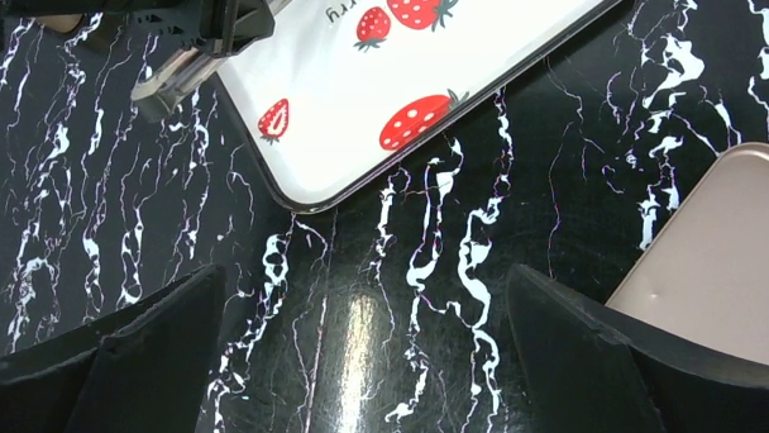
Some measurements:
hand lateral shift for the tray @ (320, 103) (centimeters; positive means left) = 4.1
the tray @ (320, 103) forward separation from the fingertips along the approach axis (centimeters) = 27.9
